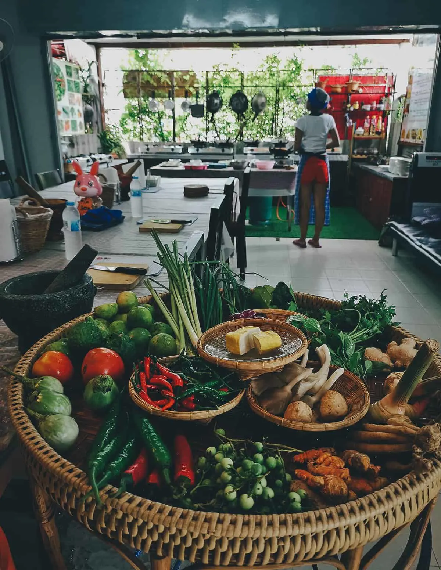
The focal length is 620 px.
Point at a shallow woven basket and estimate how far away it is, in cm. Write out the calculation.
Pixel: (341, 386)
Edges: (258, 415), (368, 398)
Apparent span = sqrt((368 - 258)**2 + (415 - 398)**2) = 111 px
Physical span ~ 18.7 cm
Distance = focal length * physical span / apparent span = 620 * 18.7 / 111 = 104.5 cm
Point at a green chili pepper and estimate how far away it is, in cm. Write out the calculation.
Pixel: (154, 444)
Edges: (136, 410), (169, 483)
Apparent span = sqrt((169 - 136)**2 + (483 - 410)**2) = 80 px
Physical span ~ 12.2 cm
Distance = focal length * physical span / apparent span = 620 * 12.2 / 80 = 94.5 cm
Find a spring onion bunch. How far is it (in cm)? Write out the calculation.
Pixel: (177, 293)
Edges: (156, 232), (193, 346)
Apparent span = sqrt((193 - 156)**2 + (346 - 232)**2) = 120 px
Physical span ~ 24.7 cm
Distance = focal length * physical span / apparent span = 620 * 24.7 / 120 = 127.6 cm
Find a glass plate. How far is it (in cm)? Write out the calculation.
Pixel: (254, 354)
Edges: (207, 352), (300, 345)
Apparent span = sqrt((300 - 207)**2 + (352 - 345)**2) = 93 px
Physical span ~ 16.4 cm
Distance = focal length * physical span / apparent span = 620 * 16.4 / 93 = 109.3 cm
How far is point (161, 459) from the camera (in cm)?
91.5
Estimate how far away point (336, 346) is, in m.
1.196
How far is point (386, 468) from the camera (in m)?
0.954
